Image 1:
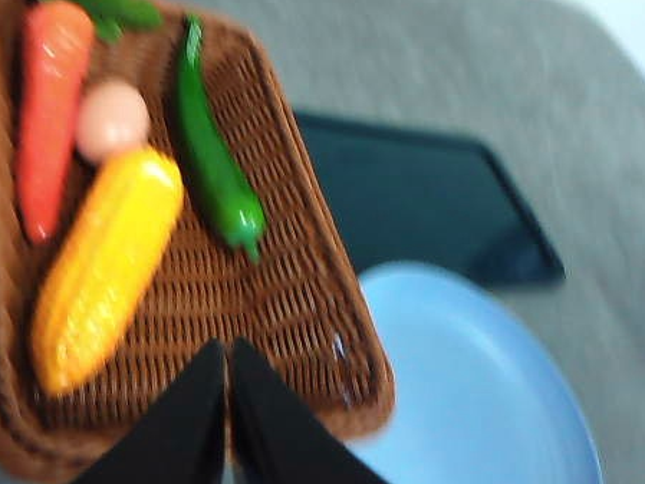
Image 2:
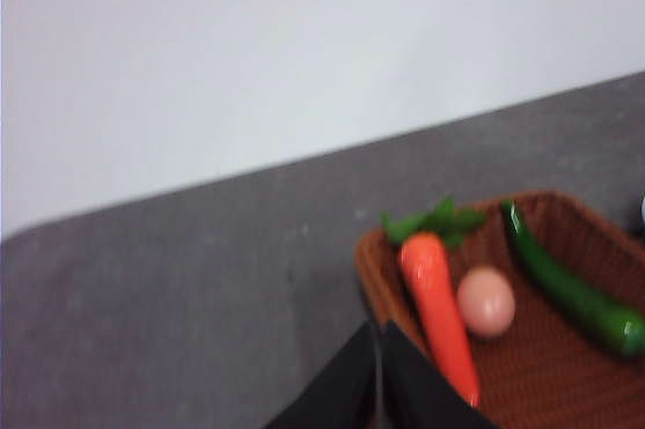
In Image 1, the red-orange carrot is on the left.
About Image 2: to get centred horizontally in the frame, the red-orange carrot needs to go left.
